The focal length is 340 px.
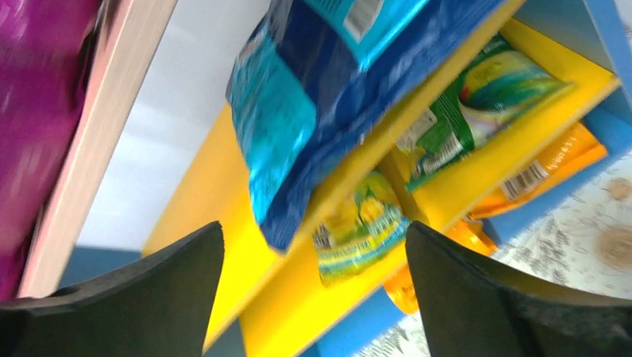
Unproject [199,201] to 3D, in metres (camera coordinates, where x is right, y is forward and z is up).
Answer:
(-0.120, 0.353, -0.023)

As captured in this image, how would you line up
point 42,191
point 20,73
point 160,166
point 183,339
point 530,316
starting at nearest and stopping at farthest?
point 530,316, point 183,339, point 20,73, point 42,191, point 160,166

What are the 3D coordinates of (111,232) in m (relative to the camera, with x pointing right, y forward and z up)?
(-0.533, 0.887, -0.140)

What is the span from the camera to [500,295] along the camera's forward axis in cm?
7.2

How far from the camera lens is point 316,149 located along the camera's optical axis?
7.28 inches

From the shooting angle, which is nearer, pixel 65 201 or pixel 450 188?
pixel 65 201

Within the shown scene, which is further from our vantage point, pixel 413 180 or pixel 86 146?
pixel 413 180

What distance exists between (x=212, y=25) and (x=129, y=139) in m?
0.28

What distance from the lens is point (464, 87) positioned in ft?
0.88

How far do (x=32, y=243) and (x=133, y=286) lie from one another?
160mm

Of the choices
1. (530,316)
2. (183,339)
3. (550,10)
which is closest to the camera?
(530,316)

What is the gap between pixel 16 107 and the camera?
133 mm

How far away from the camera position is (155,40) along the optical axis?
0.12 metres

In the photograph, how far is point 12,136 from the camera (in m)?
0.14

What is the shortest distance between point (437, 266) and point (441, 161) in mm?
176

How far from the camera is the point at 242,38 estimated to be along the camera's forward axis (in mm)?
500

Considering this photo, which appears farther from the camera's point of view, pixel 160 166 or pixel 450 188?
pixel 160 166

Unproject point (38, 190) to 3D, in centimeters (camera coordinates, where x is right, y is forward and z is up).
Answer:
(-13.6, 16.6, -0.6)

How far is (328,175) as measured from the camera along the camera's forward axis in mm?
206

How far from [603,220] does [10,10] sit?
1.440 feet

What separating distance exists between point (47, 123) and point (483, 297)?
6.71 inches

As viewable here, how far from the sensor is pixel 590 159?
30.2 centimetres
